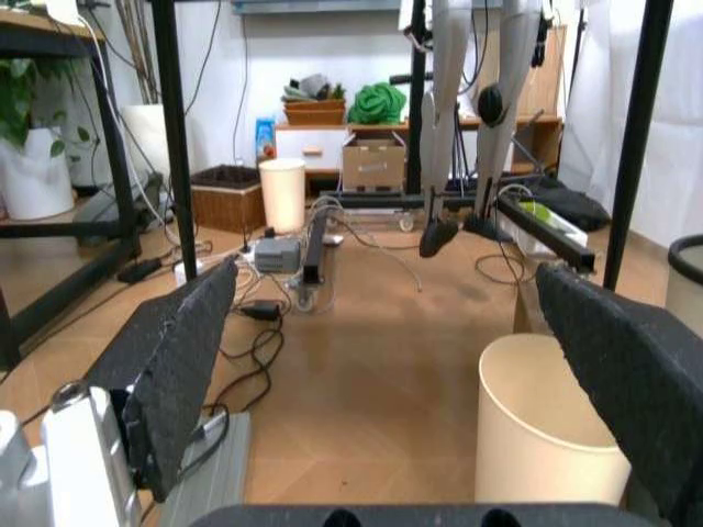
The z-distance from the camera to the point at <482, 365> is 2.0 feet.
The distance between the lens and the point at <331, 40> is 7.8 feet.
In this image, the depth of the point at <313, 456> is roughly 2.6 feet.
